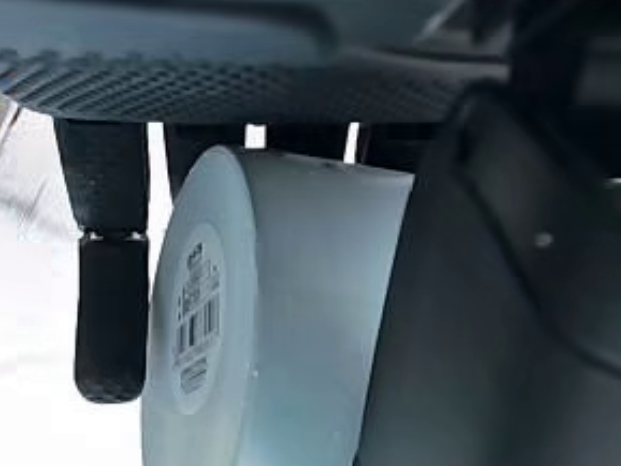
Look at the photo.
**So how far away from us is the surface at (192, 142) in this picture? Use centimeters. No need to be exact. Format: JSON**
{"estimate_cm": 14}

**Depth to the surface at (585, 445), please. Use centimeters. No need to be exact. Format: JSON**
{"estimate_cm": 5}

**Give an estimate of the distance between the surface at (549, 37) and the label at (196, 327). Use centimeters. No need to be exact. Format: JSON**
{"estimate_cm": 7}

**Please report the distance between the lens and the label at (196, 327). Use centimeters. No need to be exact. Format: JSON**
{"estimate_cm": 10}

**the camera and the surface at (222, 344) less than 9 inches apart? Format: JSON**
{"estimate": true}

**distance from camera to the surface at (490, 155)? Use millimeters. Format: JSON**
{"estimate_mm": 53}

